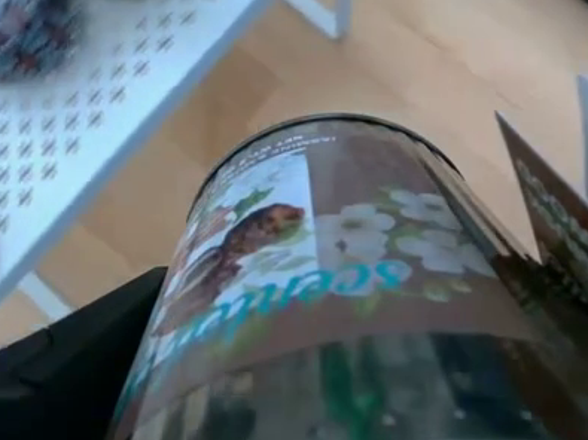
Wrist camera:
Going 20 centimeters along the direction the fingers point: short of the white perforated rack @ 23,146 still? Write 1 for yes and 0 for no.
0
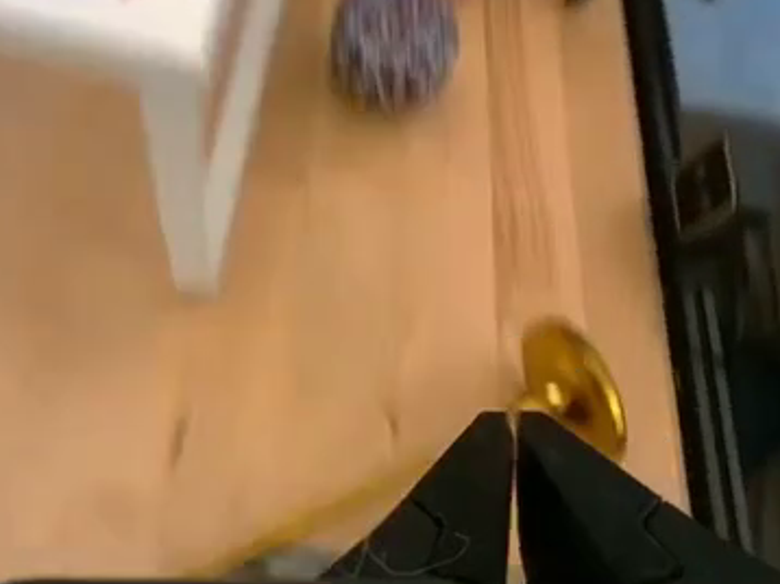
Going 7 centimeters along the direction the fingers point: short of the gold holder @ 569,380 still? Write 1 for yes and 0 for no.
1
